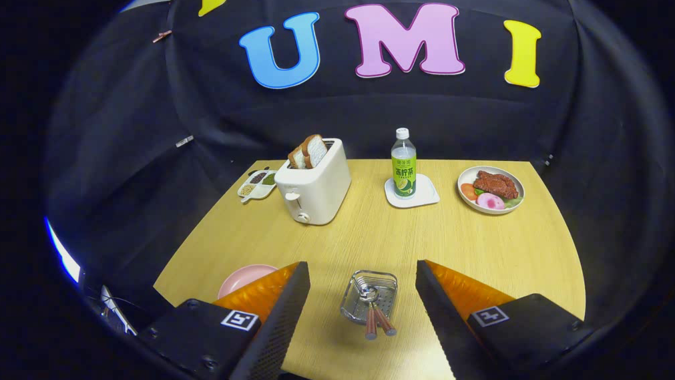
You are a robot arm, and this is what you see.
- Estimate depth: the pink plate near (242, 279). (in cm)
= 44.7
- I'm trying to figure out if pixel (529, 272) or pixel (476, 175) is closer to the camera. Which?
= pixel (529, 272)
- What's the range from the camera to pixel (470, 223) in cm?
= 43.8
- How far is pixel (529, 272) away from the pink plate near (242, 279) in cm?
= 62.2
